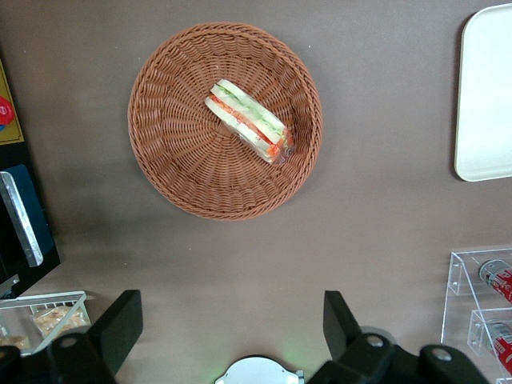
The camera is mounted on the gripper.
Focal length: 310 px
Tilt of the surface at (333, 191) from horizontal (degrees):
0
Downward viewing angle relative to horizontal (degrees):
72
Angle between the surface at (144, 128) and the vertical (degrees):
38
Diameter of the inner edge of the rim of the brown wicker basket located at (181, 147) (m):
0.269
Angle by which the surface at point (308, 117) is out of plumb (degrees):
28
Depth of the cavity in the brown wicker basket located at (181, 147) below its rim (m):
0.046
